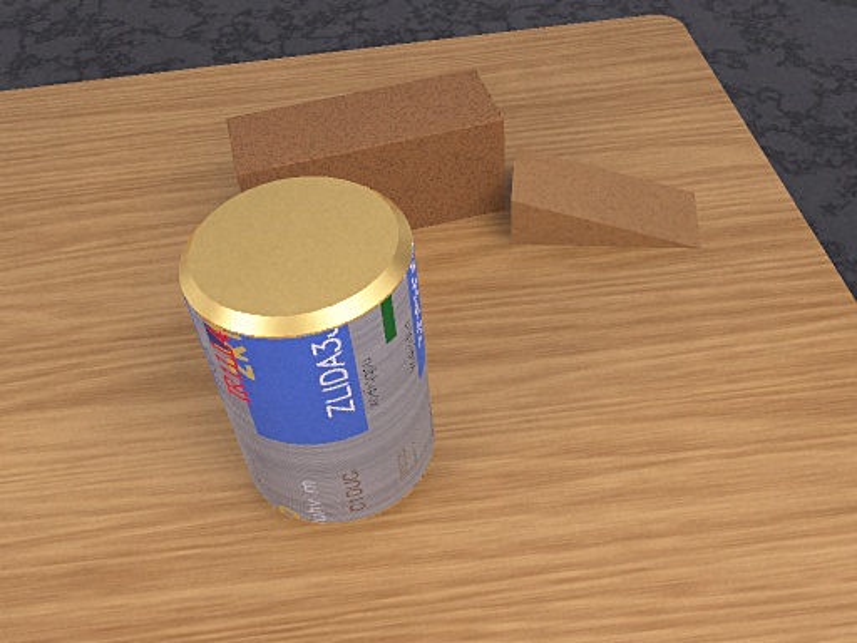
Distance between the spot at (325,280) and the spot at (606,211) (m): 0.203
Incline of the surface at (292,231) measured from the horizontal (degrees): 0
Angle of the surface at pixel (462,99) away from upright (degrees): 90
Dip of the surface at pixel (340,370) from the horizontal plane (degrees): 90
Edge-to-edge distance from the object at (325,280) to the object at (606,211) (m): 0.103
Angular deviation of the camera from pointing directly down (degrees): 44
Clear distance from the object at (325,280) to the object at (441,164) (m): 0.084
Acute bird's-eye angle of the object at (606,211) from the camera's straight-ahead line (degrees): 79
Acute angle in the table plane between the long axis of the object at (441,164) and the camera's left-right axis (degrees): 14
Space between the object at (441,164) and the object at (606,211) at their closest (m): 0.004
